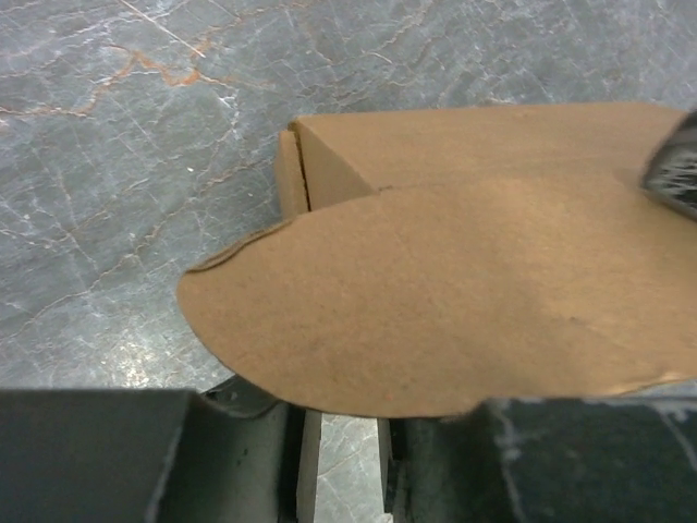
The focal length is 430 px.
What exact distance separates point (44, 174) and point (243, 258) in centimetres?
16.1

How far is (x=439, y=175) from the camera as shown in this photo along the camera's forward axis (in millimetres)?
94

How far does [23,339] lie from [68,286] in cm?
2.6

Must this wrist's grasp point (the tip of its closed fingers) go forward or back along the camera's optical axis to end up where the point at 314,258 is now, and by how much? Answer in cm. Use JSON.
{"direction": "back", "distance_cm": 7.7}

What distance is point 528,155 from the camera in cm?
11.1

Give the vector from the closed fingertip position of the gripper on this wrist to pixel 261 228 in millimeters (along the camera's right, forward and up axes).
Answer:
(-42, 53, 36)

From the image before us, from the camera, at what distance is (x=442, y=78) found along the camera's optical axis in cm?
23.9

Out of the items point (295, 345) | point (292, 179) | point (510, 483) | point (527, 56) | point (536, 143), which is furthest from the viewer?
point (527, 56)

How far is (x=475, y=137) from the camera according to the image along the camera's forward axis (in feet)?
0.424

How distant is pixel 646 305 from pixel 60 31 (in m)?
0.243

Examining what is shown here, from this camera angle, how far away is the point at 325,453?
0.250ft

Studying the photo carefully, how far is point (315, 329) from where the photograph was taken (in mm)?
63

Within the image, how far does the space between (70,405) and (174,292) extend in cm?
16.4

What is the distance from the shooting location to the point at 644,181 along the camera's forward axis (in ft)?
0.290

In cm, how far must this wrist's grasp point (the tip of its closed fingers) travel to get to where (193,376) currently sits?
8.4

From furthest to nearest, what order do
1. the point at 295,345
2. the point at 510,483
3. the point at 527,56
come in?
the point at 527,56, the point at 295,345, the point at 510,483

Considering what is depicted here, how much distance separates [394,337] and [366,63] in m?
0.202

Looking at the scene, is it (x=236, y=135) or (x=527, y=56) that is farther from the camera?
(x=527, y=56)

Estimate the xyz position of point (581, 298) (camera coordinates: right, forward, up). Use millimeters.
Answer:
(36, 68, -6)

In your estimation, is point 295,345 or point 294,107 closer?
point 295,345

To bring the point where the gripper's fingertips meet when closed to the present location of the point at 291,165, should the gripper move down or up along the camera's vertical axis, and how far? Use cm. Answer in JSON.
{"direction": "up", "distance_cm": 5.6}

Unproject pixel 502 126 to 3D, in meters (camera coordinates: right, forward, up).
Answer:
(0.050, 0.145, 0.046)

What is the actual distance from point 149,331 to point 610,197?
0.177 m

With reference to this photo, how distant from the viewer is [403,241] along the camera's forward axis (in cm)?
7.5

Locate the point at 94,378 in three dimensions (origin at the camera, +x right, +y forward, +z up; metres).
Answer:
(-0.109, 0.177, -0.048)

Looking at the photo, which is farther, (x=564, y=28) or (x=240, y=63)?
(x=564, y=28)

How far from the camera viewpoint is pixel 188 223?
7.64 inches
